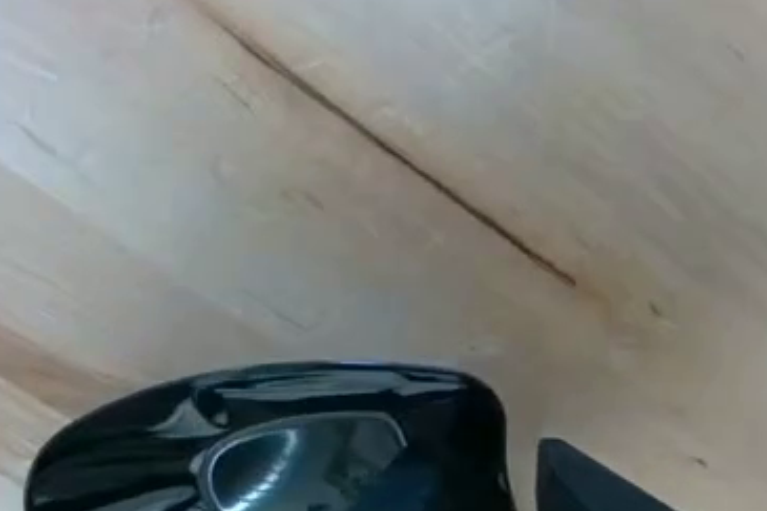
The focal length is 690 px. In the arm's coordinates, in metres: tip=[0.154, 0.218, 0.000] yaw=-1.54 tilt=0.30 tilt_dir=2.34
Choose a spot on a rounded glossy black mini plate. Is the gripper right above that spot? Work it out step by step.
Rounded glossy black mini plate: pixel (284, 509)
Spot straight below the gripper: (505, 475)
Error right in the image ≈ -0.031 m
Error up in the image ≈ 0.001 m
Image right, in the arm's axes = (cos(yaw), sin(yaw)) = (cos(-1.54), sin(-1.54)) = (0.031, -1.000)
Image up, in the arm's axes = (-sin(yaw), cos(yaw)) = (1.000, 0.031)
Move = error right × image right + error up × image up = -0.031 × (0.031, -1.000) + 0.001 × (1.000, 0.031) = (0.000, 0.031) m
Target = tip + move = (0.154, 0.218) + (0.000, 0.031) = (0.154, 0.249) m
Length of the move = √(0.000² + 0.031²) = 0.031 m
Lined up (within 0.02 m)? 0.031 ≥ 0.02, so no
